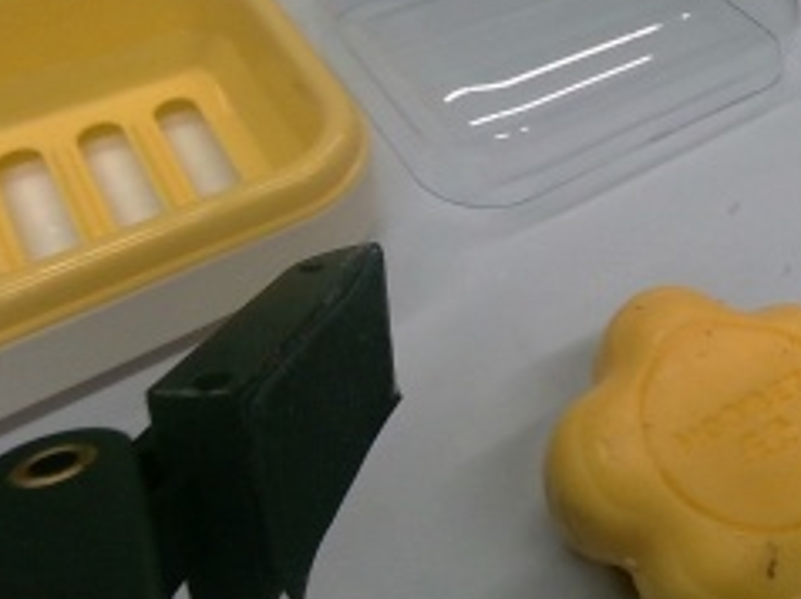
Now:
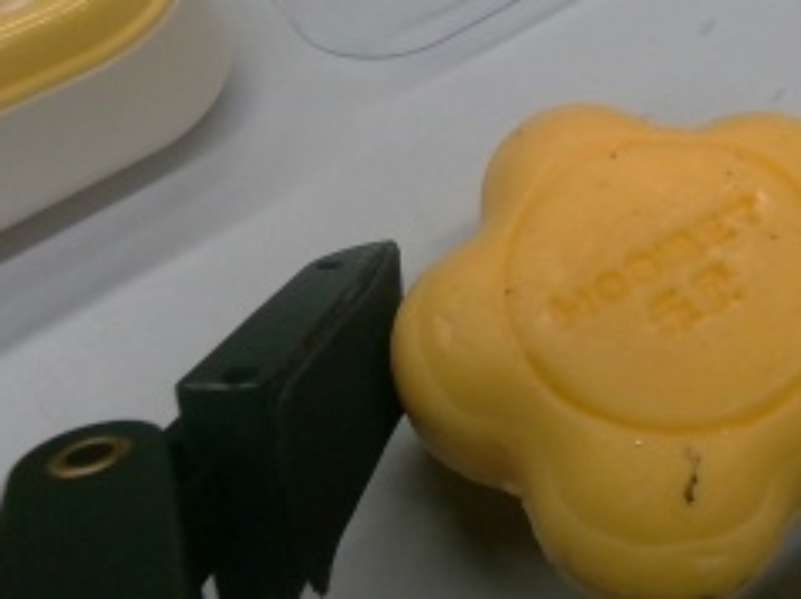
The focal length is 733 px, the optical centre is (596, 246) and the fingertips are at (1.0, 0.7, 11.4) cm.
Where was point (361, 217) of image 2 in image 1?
[472, 342]
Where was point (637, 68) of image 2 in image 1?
[685, 240]
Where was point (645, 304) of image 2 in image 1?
[735, 441]
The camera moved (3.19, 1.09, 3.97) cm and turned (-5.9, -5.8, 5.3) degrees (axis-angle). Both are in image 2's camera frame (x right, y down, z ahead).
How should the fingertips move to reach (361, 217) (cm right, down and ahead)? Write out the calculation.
Match in image 1: (472, 342)
Lens distortion: small
Without the rotation = (472, 342) rotated by (5.9, 5.8, -5.3) degrees = (554, 273)
Shift in x = 554 - 361 = 193 px
Pixels from centre = 554 - 596 = -42 px
Depth = (focal length × move right - pixels from centre × move ahead) / shift = (733 × 3.19 - (-42) × 3.97) / 193 = (2338.27 - (-166.74)) / 193 = 2505.01 / 193 = 13.0 cm
Right of the camera = (x - centre x) × depth / focal length = (361 - 596) × 13.0 / 733 = -4.2 cm
Down from the camera = (y - centre y) × depth / focal length = (217 - 246) × 13.0 / 733 = -0.5 cm
From the fingertips = (right, down, depth) - fingertips = (-4.2, -0.5, 13.0) - (1.0, 0.7, 11.4) = (-5.2, -1.2, 1.6) cm
Between the fingers? no
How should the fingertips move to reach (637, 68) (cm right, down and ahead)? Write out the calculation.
Match in image 1: (685, 240)
Lens distortion: small
Without the rotation = (685, 240) rotated by (5.9, 5.8, -5.3) degrees = (758, 152)
Shift in x = 758 - 637 = 121 px
Pixels from centre = 758 - 596 = 162 px
Depth = (focal length × move right - pixels from centre × move ahead) / shift = (733 × 3.19 - 162 × 3.97) / 121 = (2338.27 - 643.14) / 121 = 1695.13 / 121 = 14.0 cm
Right of the camera = (x - centre x) × depth / focal length = (637 - 596) × 14.0 / 733 = 0.8 cm
Down from the camera = (y - centre y) × depth / focal length = (68 - 246) × 14.0 / 733 = -3.4 cm
From the fingertips = (right, down, depth) - fingertips = (0.8, -3.4, 14.0) - (1.0, 0.7, 11.4) = (-0.2, -4.1, 2.6) cm
Between the fingers? no
